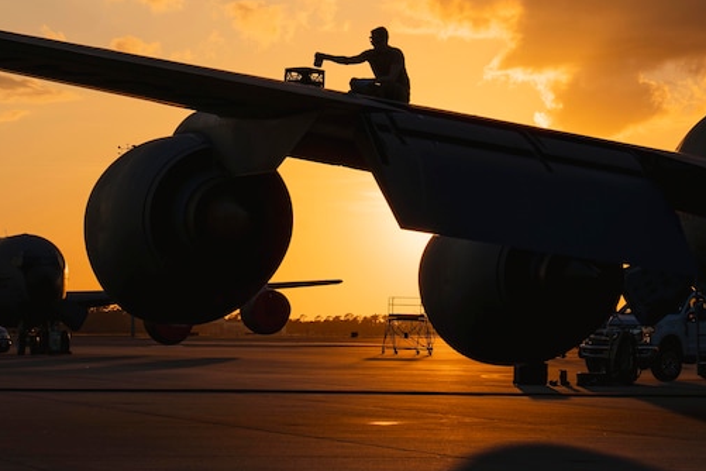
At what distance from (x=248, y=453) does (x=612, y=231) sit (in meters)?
3.67

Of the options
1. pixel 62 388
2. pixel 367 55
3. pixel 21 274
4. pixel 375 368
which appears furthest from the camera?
pixel 21 274

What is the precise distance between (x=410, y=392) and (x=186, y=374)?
31.2ft

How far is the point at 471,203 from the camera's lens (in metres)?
12.1

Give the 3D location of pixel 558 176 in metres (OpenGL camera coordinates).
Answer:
(1.71, 0.49, -12.75)

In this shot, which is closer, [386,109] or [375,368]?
[386,109]

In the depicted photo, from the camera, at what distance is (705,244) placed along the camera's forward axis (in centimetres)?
1654

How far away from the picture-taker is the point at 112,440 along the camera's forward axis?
14685mm

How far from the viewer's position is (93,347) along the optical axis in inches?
2778

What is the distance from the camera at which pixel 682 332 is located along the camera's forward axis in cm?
3838

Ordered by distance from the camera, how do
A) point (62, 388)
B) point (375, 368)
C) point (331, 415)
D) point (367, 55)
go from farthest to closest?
point (375, 368)
point (62, 388)
point (331, 415)
point (367, 55)

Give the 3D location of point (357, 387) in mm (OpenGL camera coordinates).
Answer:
(67, -2675, -27203)

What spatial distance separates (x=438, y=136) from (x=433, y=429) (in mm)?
5179

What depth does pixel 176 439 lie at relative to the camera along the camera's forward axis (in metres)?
14.9

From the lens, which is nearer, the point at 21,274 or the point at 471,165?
the point at 471,165

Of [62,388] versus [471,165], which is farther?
[62,388]

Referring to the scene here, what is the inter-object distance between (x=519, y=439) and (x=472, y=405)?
6.09 metres

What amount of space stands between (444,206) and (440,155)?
19.0 inches

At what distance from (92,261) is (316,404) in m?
8.19

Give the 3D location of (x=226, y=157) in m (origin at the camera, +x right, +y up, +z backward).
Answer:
(-1.12, 0.69, -13.41)

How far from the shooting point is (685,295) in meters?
18.0

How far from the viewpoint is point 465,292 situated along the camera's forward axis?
55.6 ft

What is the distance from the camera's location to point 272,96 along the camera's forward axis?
39.5ft
